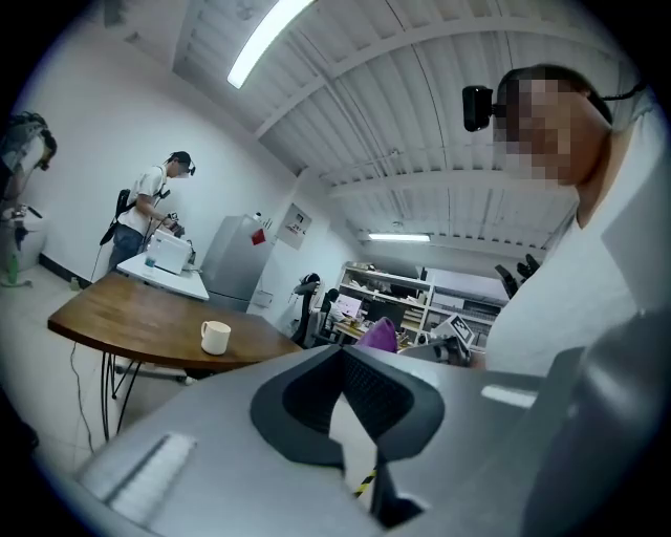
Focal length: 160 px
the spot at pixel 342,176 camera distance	260.2 cm
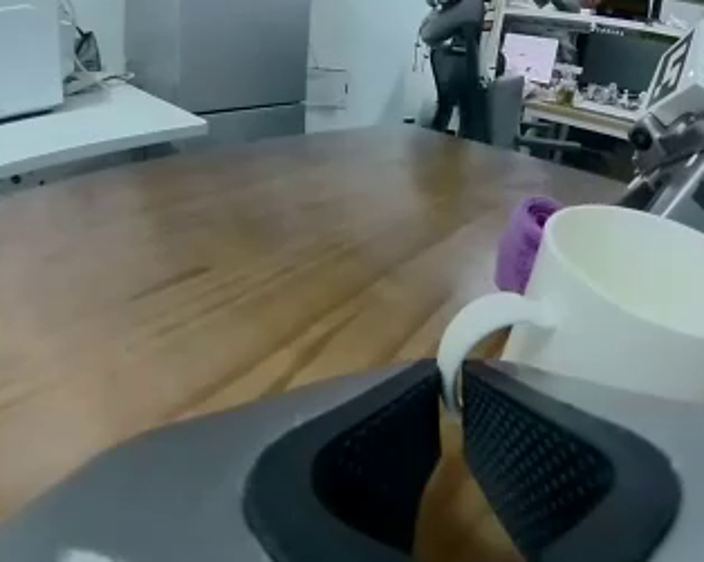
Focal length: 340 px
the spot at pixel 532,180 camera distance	43.7 cm
